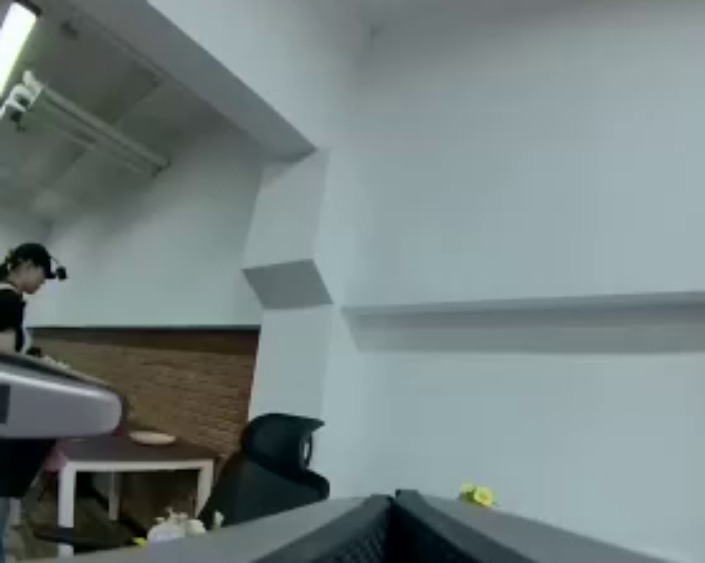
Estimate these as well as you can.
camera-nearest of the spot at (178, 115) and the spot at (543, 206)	The spot at (543, 206)
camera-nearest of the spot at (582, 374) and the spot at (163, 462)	The spot at (582, 374)
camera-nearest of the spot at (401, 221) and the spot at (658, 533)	The spot at (658, 533)
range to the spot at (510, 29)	1.51 m
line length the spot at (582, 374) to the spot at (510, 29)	1.55 m
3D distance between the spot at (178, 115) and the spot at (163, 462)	2.69 m
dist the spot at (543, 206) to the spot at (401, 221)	0.54 m
